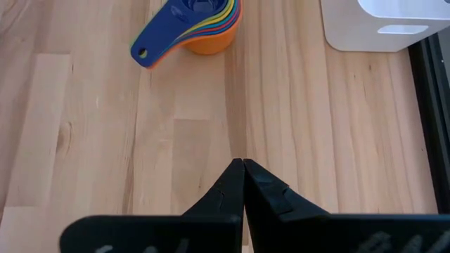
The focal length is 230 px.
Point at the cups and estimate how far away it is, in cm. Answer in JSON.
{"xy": [193, 28], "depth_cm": 24.5}
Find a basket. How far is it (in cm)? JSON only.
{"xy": [379, 25], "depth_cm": 26.7}
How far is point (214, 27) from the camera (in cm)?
25.4
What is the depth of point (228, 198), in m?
0.066
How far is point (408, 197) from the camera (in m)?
0.295
